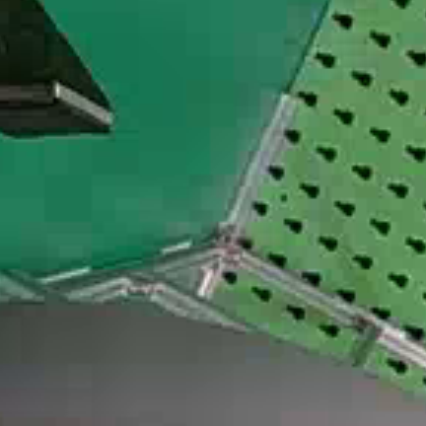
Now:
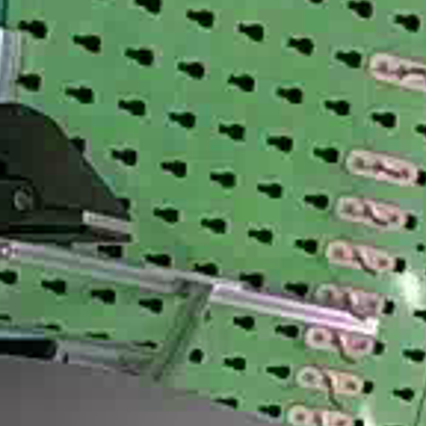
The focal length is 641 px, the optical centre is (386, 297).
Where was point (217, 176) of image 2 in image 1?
[411, 242]
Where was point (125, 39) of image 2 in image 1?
[372, 119]
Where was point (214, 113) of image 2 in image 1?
[423, 192]
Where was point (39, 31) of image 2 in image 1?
[312, 101]
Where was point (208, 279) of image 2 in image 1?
[380, 322]
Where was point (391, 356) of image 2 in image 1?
out of view
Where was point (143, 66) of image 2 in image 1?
[379, 142]
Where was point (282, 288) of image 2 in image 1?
out of view
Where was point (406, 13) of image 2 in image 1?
out of view
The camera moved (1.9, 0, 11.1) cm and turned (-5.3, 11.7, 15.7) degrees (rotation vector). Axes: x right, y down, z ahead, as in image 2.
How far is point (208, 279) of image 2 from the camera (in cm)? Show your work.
Match in image 1: (380, 322)
Lens distortion: small
With the camera's turn undone = (380, 322) rotated by (5.3, -11.7, -15.7) degrees = (248, 282)
Shift in x = 248 - 208 = 40 px
Pixels from centre = 248 - 386 = -138 px
Depth = (focal length × move right - pixels from centre × move ahead) / shift = (641 × 1.9 - (-138) × 11.1) / 40 = (1217.9 - (-1531.8)) / 40 = 2749.7 / 40 = 68.7 cm
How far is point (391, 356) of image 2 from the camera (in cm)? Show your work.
Match in image 1: out of view, so can't triangulate
Estimated depth ≈ 74.7 cm
